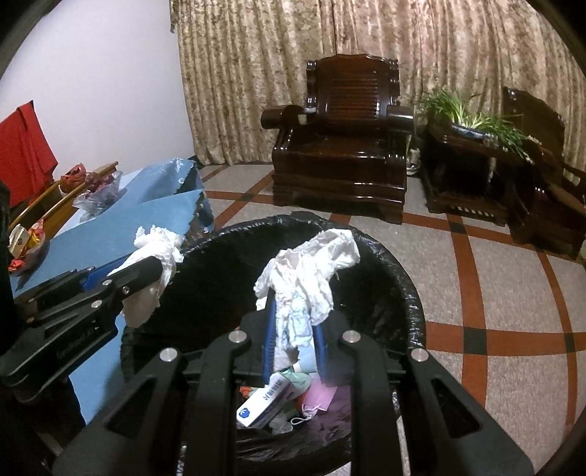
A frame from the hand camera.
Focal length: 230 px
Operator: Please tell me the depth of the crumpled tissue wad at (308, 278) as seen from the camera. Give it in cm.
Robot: roughly 11.5 centimeters
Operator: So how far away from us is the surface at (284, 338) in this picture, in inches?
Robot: roughly 3.9 inches
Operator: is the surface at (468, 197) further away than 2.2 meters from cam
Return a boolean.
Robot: false
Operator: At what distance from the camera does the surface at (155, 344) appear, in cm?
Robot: roughly 22.5 centimeters
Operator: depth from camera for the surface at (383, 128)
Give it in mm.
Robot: roughly 1342 millimeters
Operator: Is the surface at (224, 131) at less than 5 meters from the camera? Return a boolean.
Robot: true
